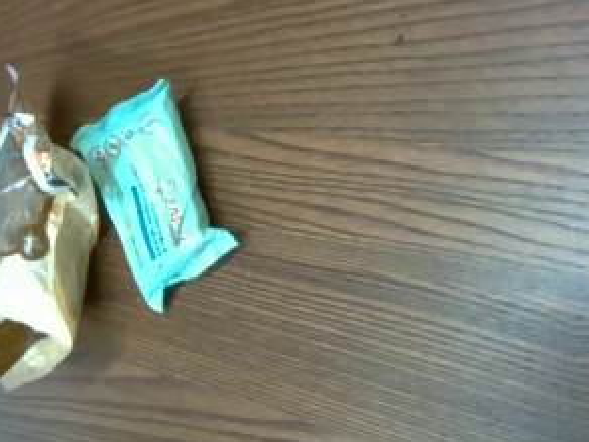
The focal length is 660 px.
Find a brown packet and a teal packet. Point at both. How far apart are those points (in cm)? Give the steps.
Brown packet: at (15, 317), depth ≈ 41.2 cm
Teal packet: at (132, 146), depth ≈ 40.5 cm
Gap across the image ≈ 13.1 cm
Depth gap = 41.2 - 40.5 = 0.7 cm
Total distance = √(gap across the image² + depth gap²) = √(13.1² + 0.7²) = 13.1 cm
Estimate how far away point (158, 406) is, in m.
0.440
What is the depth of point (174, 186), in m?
0.394
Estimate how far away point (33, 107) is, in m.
0.502
